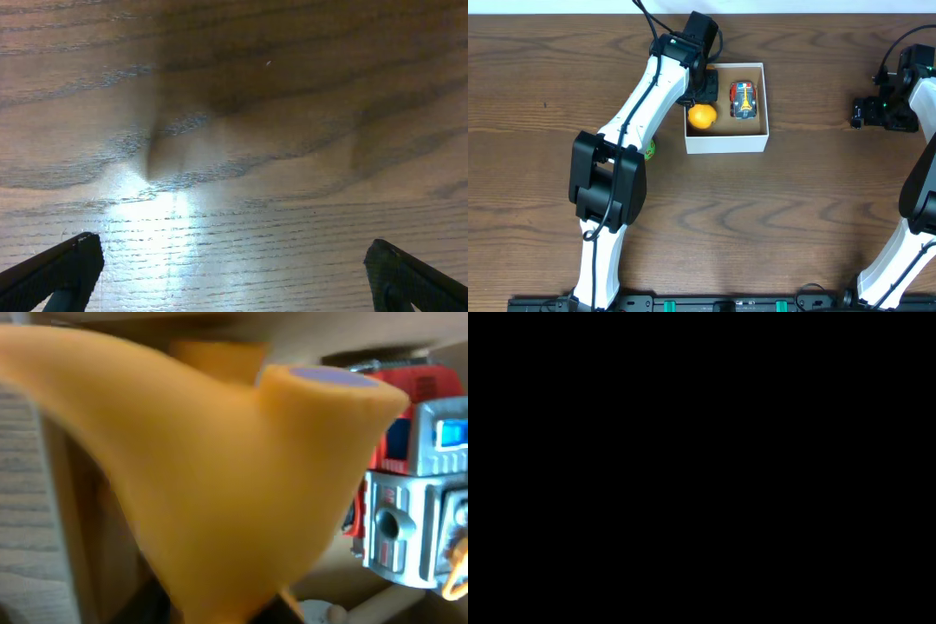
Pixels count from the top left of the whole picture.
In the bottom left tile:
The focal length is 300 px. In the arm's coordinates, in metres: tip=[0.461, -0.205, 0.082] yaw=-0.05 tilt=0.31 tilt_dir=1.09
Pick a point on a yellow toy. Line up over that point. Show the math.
Yellow toy: at (209, 481)
Spot straight below the gripper: (199, 587)
Error right in the image ≈ 0.000 m
Error up in the image ≈ 0.037 m
Image right, in the arm's axes = (cos(yaw), sin(yaw)) = (cos(-0.05), sin(-0.05)) = (0.999, -0.050)
Image up, in the arm's axes = (-sin(yaw), cos(yaw)) = (0.050, 0.999)
Move = error right · image right + error up · image up = 0.000 · (0.999, -0.050) + 0.037 · (0.050, 0.999) = (0.002, 0.037) m
Goal = tip + move = (0.461, -0.205) + (0.002, 0.037) = (0.463, -0.168) m
Distance to move = √(0.002² + 0.037²) = 0.037 m
Already lined up (within 0.02 m)? 0.037 ≥ 0.02, so no
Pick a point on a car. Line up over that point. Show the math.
Car: at (432, 498)
Spot straight below the gripper: (199, 587)
Error right in the image ≈ 0.093 m
Error up in the image ≈ 0.023 m
Image right, in the arm's axes = (cos(yaw), sin(yaw)) = (cos(-0.05), sin(-0.05)) = (0.999, -0.050)
Image up, in the arm's axes = (-sin(yaw), cos(yaw)) = (0.050, 0.999)
Move = error right · image right + error up · image up = 0.093 · (0.999, -0.050) + 0.023 · (0.050, 0.999) = (0.094, 0.018) m
Goal = tip + move = (0.461, -0.205) + (0.094, 0.018) = (0.555, -0.187) m
Distance to move = √(0.094² + 0.018²) = 0.096 m
Already lined up (within 0.02 m)? 0.096 ≥ 0.02, so no
